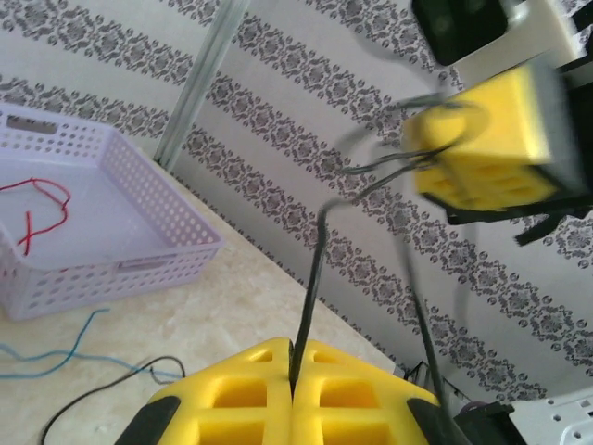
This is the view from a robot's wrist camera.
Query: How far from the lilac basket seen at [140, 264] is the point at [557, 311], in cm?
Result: I'd say 64.5cm.
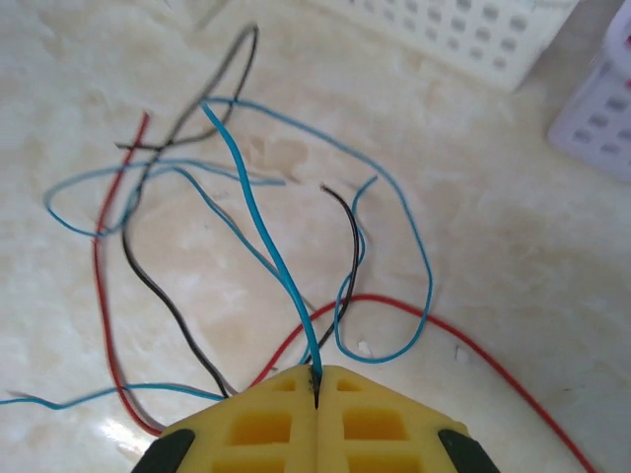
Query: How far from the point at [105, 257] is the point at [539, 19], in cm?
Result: I'd say 27.0cm.
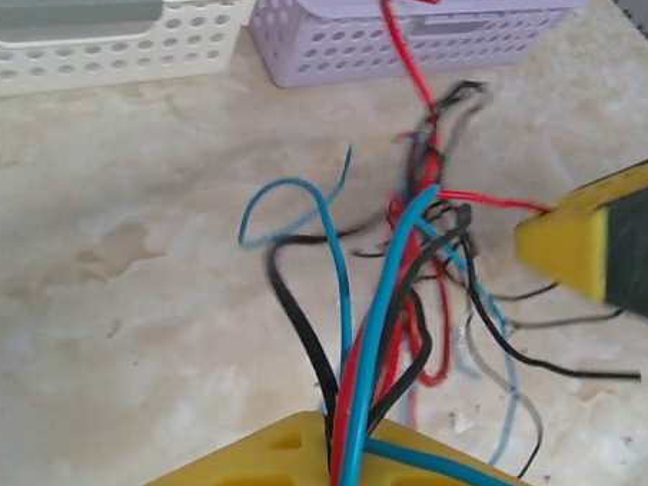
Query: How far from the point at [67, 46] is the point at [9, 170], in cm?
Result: I'd say 7.5cm.
